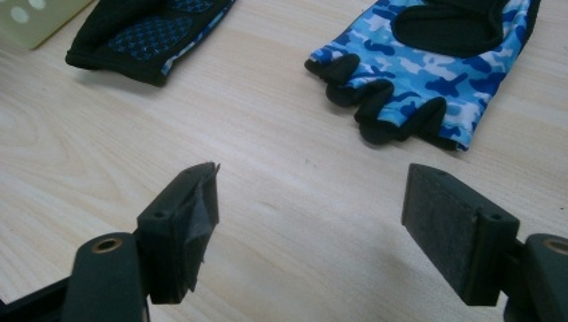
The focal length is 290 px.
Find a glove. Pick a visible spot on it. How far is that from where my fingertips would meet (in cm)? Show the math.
Where the fingertips would meet: pixel (306, 178), depth ≈ 11.2 cm
Glove: pixel (418, 61), depth ≈ 14.7 cm
Ahead = object depth - fingertip depth = 14.7 - 11.2 = 3.5 cm
Right of the fingertips ≈ 6.0 cm
Down from the fingertips ≈ -5.7 cm
Distance = sqrt(ahead^2 + right^2 + down^2) = sqrt(3.5^2 + 6.0^2 + (-5.7)^2) = 9.0 cm
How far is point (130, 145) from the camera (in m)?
0.162
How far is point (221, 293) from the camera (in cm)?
11.9
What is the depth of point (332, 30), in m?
0.185
